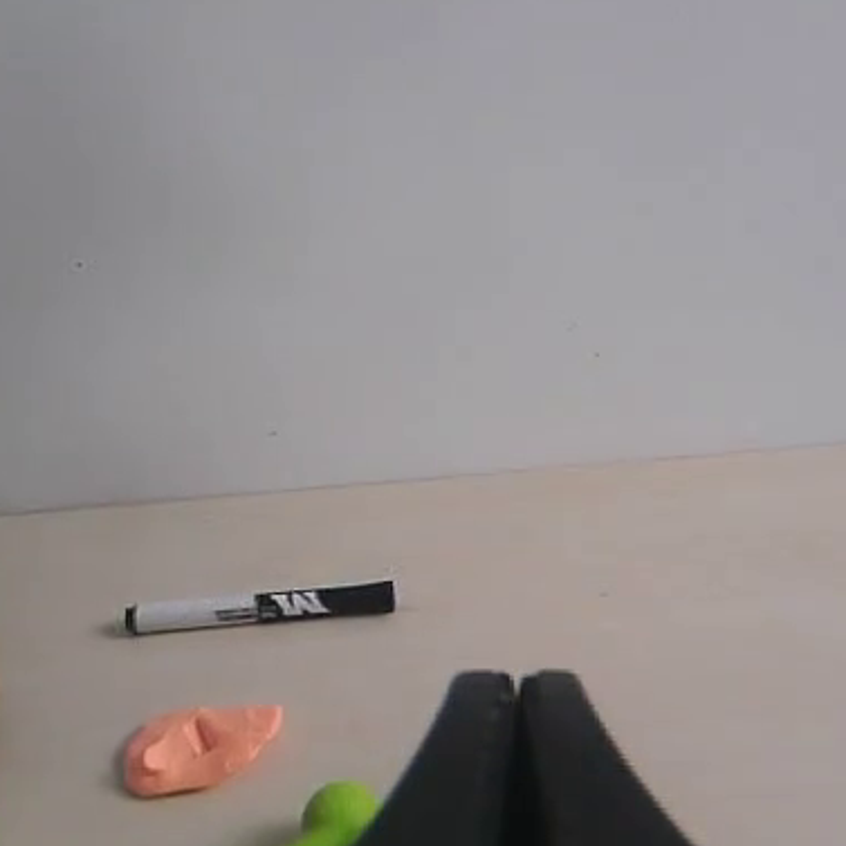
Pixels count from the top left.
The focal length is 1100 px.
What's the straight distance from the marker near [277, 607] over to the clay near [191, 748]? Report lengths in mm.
106 mm

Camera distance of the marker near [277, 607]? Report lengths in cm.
60.3 cm

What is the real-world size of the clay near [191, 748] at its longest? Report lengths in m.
0.067 m

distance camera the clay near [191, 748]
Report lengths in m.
0.513 m

